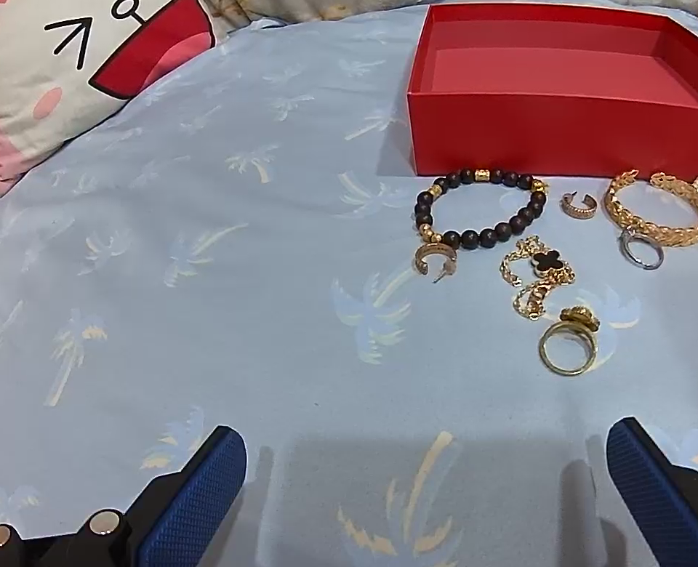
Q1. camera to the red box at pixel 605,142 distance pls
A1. 19.5cm.

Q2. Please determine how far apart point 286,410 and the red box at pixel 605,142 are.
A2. 19.8cm.

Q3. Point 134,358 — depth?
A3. 18.2cm.

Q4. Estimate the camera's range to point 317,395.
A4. 15.2cm.

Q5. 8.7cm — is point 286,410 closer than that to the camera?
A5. No.

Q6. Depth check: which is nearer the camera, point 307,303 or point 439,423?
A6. Point 439,423.

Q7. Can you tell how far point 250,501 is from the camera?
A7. 12.9cm.

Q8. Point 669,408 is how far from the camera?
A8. 11.6cm.

